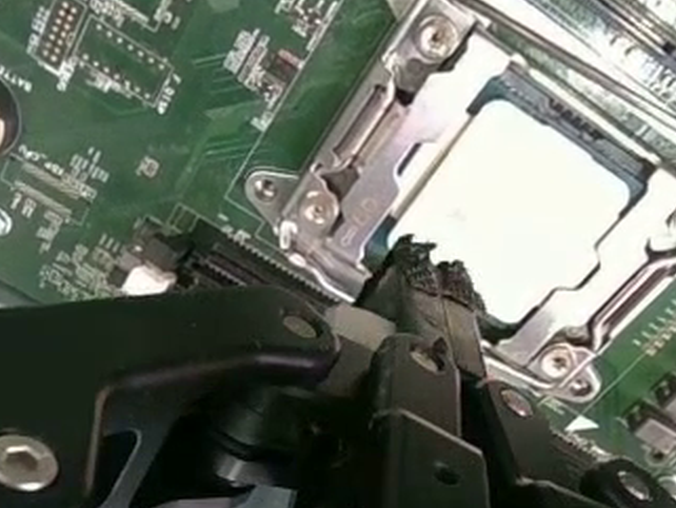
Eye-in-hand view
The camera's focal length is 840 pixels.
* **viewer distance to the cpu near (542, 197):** 182 mm
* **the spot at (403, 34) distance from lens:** 173 mm
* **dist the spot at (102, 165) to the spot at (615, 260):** 121 mm
